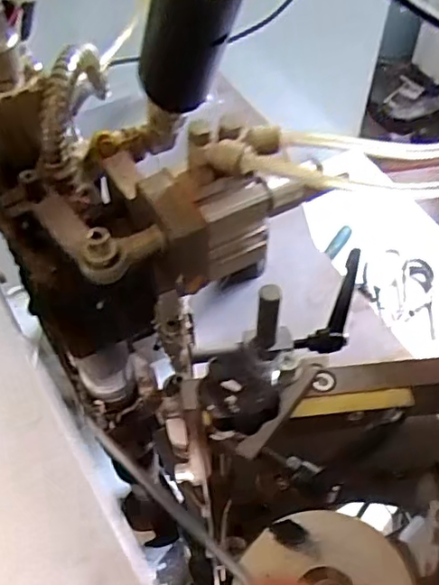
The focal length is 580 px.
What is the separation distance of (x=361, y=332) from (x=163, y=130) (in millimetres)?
205

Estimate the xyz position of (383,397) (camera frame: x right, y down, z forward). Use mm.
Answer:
(90, 59, 313)

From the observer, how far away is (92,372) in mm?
414

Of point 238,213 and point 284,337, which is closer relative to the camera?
point 238,213

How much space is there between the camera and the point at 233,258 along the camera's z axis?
319mm

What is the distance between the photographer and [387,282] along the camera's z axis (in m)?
0.896

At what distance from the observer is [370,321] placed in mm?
469

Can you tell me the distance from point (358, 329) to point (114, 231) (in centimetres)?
21.6

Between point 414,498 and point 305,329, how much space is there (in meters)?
0.169

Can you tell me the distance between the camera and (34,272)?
0.329m

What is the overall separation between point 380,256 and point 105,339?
64.2 cm

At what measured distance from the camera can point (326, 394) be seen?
0.316 m

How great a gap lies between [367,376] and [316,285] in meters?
0.174

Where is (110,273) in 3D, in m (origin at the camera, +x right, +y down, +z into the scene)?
(-0.054, -0.006, 0.295)

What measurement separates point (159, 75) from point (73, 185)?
0.252 feet

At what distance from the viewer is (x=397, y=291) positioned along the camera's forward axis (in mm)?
885

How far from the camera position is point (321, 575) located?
0.911 feet

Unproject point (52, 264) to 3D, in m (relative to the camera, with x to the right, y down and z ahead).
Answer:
(-0.092, -0.012, 0.330)

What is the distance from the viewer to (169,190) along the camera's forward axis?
30.2cm
